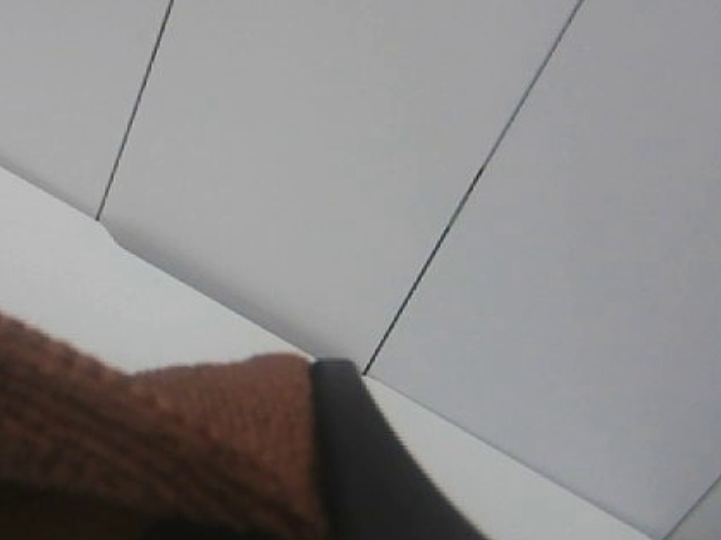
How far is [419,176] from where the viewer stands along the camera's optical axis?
2.355ft

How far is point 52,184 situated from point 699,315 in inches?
23.17

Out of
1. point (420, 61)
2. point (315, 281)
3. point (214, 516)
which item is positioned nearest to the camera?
point (214, 516)

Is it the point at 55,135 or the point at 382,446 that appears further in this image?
the point at 55,135

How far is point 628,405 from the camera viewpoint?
0.77 metres

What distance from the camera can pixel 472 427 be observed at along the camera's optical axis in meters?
0.82

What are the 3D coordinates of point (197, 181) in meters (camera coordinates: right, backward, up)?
(-0.149, -0.773, 0.081)

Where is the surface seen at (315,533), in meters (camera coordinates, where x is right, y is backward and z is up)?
(-0.004, -0.080, -0.024)

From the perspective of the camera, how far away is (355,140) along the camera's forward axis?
71.5cm

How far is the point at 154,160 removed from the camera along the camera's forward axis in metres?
0.78

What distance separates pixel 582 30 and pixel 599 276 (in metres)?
0.20

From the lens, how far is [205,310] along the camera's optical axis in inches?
31.14

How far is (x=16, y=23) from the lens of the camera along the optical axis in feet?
2.45

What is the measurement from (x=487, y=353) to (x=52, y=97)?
1.510 feet

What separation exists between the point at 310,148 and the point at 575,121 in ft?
0.71

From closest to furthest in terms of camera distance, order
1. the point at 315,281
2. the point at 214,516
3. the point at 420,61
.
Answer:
1. the point at 214,516
2. the point at 420,61
3. the point at 315,281

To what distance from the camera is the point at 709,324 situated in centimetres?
71.4

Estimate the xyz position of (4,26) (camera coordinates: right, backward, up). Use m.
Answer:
(-0.324, -0.754, 0.221)

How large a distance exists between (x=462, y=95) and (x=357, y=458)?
0.61 m

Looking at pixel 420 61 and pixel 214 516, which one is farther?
pixel 420 61

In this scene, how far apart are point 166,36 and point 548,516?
20.83 inches

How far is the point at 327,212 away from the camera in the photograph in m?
0.75

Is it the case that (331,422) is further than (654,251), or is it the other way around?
(654,251)
